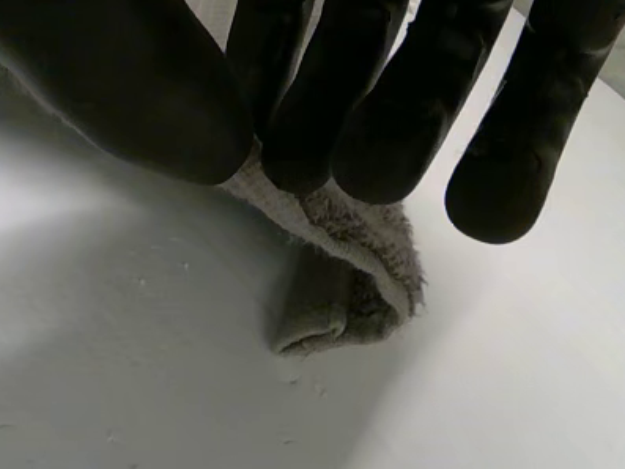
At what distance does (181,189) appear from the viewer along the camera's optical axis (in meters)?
0.171

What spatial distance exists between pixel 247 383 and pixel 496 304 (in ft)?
0.358

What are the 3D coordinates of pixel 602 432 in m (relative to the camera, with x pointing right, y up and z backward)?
(0.092, -0.063, -0.197)

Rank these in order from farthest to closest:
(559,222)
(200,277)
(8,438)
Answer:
(559,222) > (200,277) > (8,438)

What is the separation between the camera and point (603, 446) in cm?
19.2

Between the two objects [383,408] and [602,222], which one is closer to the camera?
[383,408]

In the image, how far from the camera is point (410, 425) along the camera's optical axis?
158mm

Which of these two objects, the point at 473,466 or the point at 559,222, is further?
the point at 559,222

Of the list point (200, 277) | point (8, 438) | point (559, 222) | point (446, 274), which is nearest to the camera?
point (8, 438)

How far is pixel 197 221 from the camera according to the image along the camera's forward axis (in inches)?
6.54

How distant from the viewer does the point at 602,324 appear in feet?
0.799

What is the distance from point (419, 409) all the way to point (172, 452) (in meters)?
0.070

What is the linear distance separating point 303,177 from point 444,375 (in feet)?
0.269

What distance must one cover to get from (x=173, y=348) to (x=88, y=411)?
0.025 meters

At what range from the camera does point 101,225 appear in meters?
0.148

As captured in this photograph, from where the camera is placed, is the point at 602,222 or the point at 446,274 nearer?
the point at 446,274

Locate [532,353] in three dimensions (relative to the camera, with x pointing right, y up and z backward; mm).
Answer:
(73, -39, -207)

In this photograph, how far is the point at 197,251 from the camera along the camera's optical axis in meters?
0.159

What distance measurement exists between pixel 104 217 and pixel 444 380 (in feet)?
0.336

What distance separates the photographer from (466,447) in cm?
16.2

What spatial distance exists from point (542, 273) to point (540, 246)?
0.020 meters

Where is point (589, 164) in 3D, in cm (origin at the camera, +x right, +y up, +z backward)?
(17.1, 4.3, -38.7)

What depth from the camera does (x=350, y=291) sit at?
0.171 m
